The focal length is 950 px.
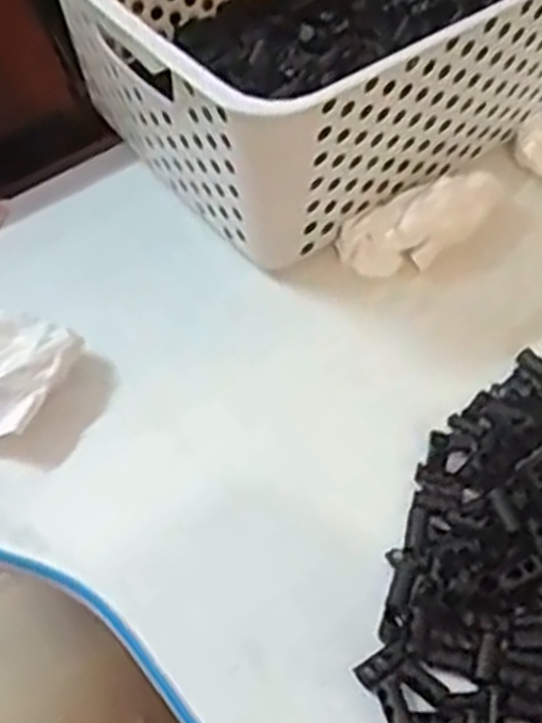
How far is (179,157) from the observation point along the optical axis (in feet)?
1.49

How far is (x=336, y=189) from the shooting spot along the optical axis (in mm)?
435

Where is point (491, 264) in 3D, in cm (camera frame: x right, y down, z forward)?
(10.9, -4.8, 46.9)

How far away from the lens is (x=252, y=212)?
1.425ft

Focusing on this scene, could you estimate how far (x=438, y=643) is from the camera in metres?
0.35

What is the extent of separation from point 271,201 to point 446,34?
0.10 metres

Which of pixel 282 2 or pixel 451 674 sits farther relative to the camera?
pixel 282 2

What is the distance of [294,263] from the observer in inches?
18.16

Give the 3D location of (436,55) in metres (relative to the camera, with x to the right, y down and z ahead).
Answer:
(0.071, -0.131, 0.405)

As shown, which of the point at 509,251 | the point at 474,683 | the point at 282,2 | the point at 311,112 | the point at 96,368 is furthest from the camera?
the point at 282,2

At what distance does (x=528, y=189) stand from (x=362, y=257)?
0.347 ft

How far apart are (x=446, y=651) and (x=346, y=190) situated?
0.692 ft

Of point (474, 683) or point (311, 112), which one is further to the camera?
point (311, 112)

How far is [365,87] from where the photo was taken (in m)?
0.39

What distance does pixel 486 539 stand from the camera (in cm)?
36.6

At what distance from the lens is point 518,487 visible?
0.38 m

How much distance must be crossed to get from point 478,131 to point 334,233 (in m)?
0.09

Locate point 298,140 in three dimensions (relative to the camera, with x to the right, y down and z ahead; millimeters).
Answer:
(11, -92, 393)

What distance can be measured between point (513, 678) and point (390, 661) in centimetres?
4.4

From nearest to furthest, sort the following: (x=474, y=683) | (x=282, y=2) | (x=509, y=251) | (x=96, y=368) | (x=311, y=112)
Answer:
(x=474, y=683) → (x=311, y=112) → (x=96, y=368) → (x=509, y=251) → (x=282, y=2)

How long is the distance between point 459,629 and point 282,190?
198 millimetres

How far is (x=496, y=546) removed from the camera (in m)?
0.36

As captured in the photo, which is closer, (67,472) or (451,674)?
(451,674)
